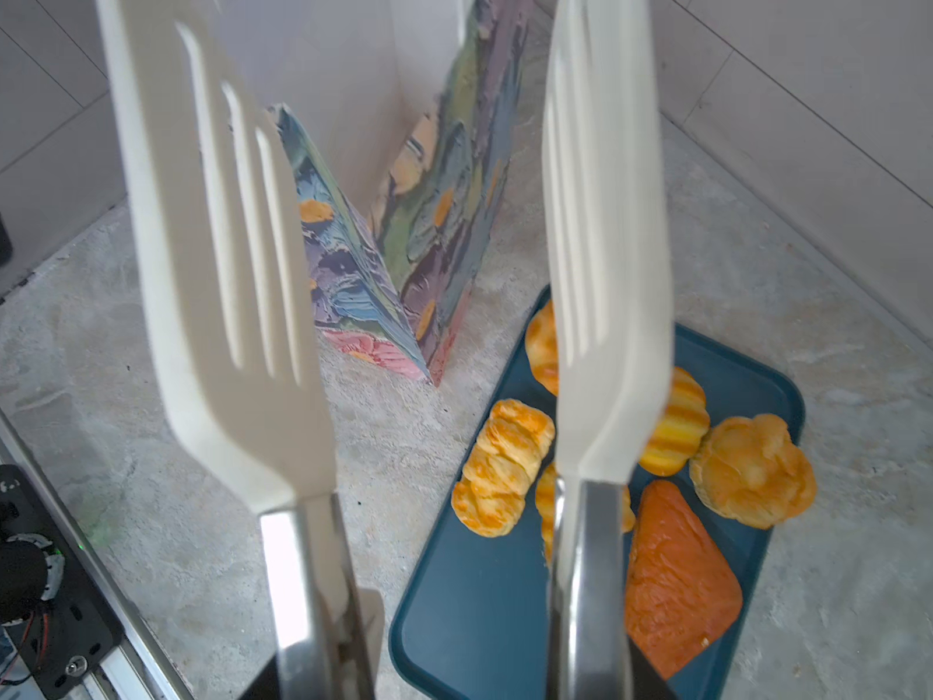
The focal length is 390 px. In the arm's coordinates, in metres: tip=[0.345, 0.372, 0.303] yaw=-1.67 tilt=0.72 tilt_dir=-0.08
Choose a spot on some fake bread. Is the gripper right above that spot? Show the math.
Fake bread: pixel (504, 467)
Spot straight below the gripper: (451, 515)
Offset right in the picture ≈ 0.044 m
Offset up in the picture ≈ 0.038 m
Picture right, in the arm's axes = (cos(yaw), sin(yaw)) = (cos(-1.67), sin(-1.67)) = (-0.099, -0.995)
Picture up, in the arm's axes = (-sin(yaw), cos(yaw)) = (0.995, -0.099)
Move = offset right * picture right + offset up * picture up = 0.044 * (-0.099, -0.995) + 0.038 * (0.995, -0.099) = (0.033, -0.048) m
Target = tip + move = (0.345, 0.372) + (0.033, -0.048) = (0.378, 0.324) m
Length of the move = sqrt(0.033^2 + (-0.048)^2) = 0.058 m
Lined up (within 0.02 m)? 0.058 >= 0.02, so no
